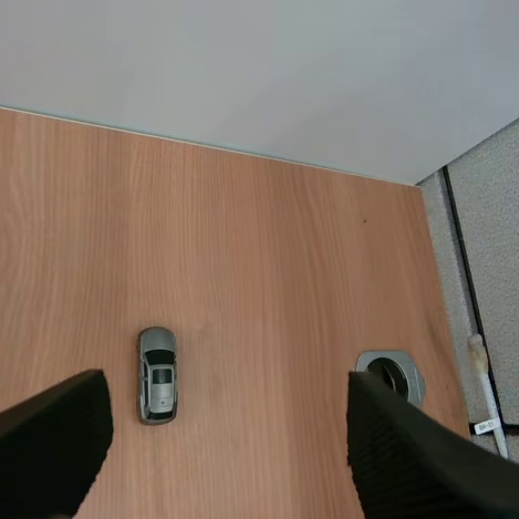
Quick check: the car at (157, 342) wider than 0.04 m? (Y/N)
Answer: N.
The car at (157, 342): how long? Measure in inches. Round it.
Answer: 3 in.
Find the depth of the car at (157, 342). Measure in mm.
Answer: 311 mm.
